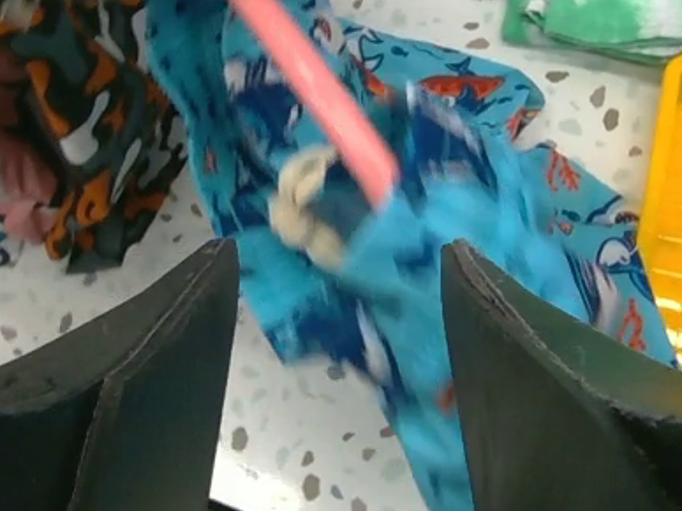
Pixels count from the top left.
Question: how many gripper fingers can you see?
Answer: there are two gripper fingers.

Question: lateral offset of the turquoise shorts at <504, 242> from the gripper fingers? Measure in centimeters.
Answer: right 4.2

Question: Estimate how far the white drawstring at <291, 215> sits to the left or right of the gripper tips. Measure in centimeters.
Answer: left 1.9

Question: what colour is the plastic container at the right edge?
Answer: yellow-orange

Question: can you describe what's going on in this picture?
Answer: a gripper's two dark fingers are over a blurry piece of blue fabric with a sea creature print, lying on a pale speckled surface. more cloth is bunched up on the left, and there's a folded green and white cloth at the top. part of a plastic container shows at the right edge.

Question: How far must the end effector move forward until its tips are level with the turquoise shorts at <504, 242>? Measure in centimeters. Just the number.
Answer: 1.4

Question: 20 cm forward along the gripper axis — would that still leave it short of the white drawstring at <291, 215>? Write 1 for yes and 0 for no.
Answer: 0

